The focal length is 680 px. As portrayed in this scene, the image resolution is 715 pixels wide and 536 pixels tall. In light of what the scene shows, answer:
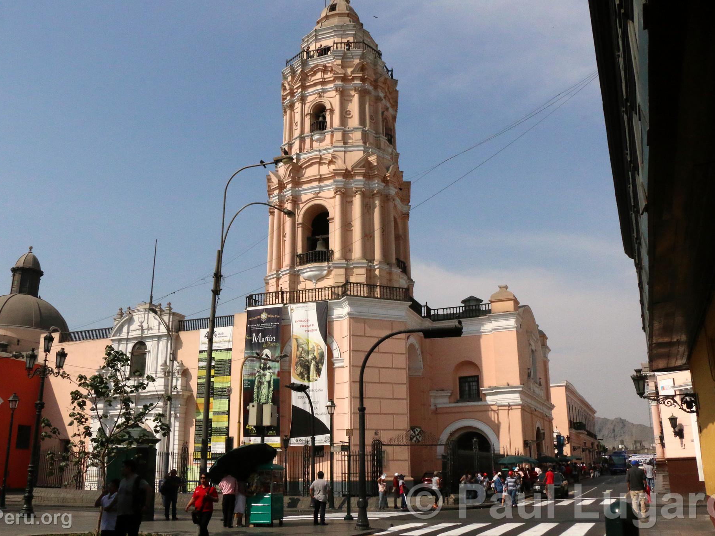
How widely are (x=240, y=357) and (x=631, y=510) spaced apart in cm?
2649

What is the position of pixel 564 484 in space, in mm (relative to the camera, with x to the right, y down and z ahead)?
(9425, 9871, 30969)

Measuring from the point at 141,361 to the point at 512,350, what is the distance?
1920cm

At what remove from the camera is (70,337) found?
128 feet

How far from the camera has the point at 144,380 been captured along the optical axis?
34.0 meters

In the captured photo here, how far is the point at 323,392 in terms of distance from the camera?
2904 centimetres

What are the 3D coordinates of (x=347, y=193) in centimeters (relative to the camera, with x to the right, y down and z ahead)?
(-50, -366, 3325)

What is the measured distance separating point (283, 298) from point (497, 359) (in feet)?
36.9

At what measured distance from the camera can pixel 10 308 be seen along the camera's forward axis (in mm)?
48441

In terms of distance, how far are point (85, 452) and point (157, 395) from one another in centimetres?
2101

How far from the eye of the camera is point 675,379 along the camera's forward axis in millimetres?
28894

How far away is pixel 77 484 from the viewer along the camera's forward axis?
2368 centimetres

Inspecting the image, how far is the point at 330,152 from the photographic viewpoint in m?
33.9

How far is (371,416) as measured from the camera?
2898 cm

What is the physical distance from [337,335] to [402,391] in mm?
3781

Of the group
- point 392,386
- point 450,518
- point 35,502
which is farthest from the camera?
point 392,386

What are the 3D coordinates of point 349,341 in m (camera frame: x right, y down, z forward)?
(-0.38, 3.21, 29.70)

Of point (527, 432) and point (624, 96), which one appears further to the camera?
point (527, 432)

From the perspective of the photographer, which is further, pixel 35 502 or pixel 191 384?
pixel 191 384

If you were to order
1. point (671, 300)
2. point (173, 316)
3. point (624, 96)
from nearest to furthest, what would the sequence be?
point (624, 96) → point (671, 300) → point (173, 316)

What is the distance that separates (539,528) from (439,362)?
1990 cm

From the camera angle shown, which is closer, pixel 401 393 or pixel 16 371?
pixel 401 393

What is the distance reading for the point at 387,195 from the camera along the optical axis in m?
34.3
